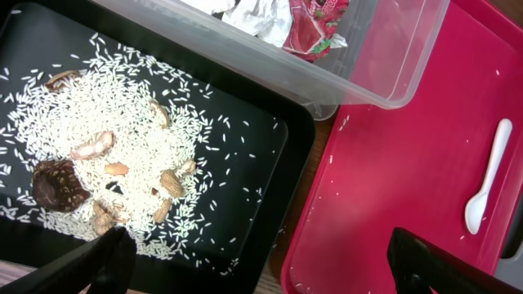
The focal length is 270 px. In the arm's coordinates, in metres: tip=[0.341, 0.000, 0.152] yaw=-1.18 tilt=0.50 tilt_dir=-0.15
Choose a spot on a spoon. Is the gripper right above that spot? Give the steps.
Spoon: at (475, 209)
Going straight down, the gripper lands at: (214, 178)
Offset right in the image ≈ 0.330 m
Offset up in the image ≈ -0.048 m
Image right, in the arm's axes = (cos(yaw), sin(yaw)) = (cos(-1.18), sin(-1.18)) = (0.381, -0.925)
Image up, in the arm's axes = (-sin(yaw), cos(yaw)) = (0.925, 0.381)
Move = offset right · image right + offset up · image up = 0.330 · (0.381, -0.925) + (-0.048) · (0.925, 0.381) = (0.081, -0.324) m
Target = tip + move = (0.341, 0.000) + (0.081, -0.324) = (0.422, -0.324) m
Length of the move = √(0.081² + (-0.324)²) = 0.334 m
Lined up (within 0.02 m)? 0.334 ≥ 0.02, so no
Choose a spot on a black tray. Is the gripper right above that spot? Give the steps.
Black tray: at (46, 33)
Going straight down, the gripper lands at: (214, 178)
Offset right in the image ≈ -0.132 m
Offset up in the image ≈ 0.118 m
Image right, in the arm's axes = (cos(yaw), sin(yaw)) = (cos(-1.18), sin(-1.18)) = (0.381, -0.925)
Image up, in the arm's axes = (-sin(yaw), cos(yaw)) = (0.925, 0.381)
Move = offset right · image right + offset up · image up = -0.132 · (0.381, -0.925) + 0.118 · (0.925, 0.381) = (0.059, 0.167) m
Target = tip + move = (0.341, 0.000) + (0.059, 0.167) = (0.400, 0.167) m
Length of the move = √(0.059² + 0.167²) = 0.177 m
Lined up (within 0.02 m)? 0.177 ≥ 0.02, so no
